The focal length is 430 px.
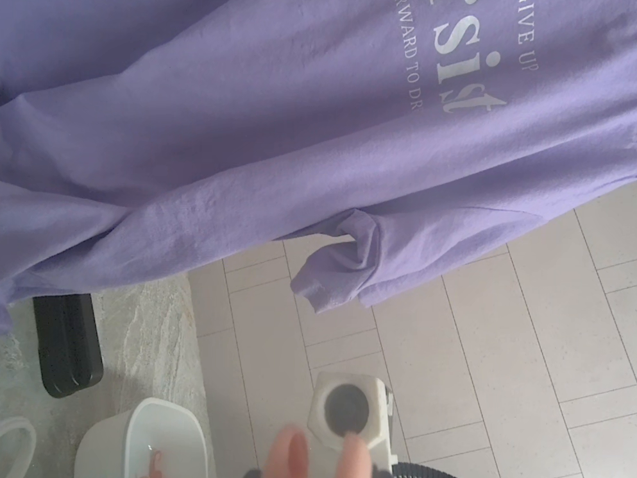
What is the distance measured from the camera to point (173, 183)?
1.181 feet

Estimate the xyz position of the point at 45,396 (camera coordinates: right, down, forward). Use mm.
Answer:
(-241, 130, 380)

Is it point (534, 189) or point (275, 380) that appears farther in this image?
point (275, 380)

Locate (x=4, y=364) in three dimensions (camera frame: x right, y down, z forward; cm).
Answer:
(-25.3, 9.4, 34.7)

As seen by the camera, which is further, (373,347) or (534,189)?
(373,347)

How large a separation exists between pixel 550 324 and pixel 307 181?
0.606 m

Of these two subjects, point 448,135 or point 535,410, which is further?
point 535,410

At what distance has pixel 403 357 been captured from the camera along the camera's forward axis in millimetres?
740

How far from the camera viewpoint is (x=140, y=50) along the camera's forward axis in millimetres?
351

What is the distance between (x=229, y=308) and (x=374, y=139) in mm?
544

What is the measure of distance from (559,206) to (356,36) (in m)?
0.206

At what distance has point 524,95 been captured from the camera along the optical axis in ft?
1.035

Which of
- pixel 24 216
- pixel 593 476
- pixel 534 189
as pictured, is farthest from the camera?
pixel 593 476

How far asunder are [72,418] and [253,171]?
0.939ft

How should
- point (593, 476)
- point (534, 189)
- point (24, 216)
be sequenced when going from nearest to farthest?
point (24, 216) < point (534, 189) < point (593, 476)

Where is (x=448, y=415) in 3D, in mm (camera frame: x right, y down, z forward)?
(215, 274, 713)

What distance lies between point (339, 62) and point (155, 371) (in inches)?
17.07

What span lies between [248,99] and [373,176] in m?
0.115

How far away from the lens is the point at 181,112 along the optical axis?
34.2 cm

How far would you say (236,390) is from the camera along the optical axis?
751mm

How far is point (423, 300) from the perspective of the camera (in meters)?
0.754

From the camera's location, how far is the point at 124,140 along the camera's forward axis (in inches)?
13.94

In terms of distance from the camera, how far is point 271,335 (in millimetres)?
765
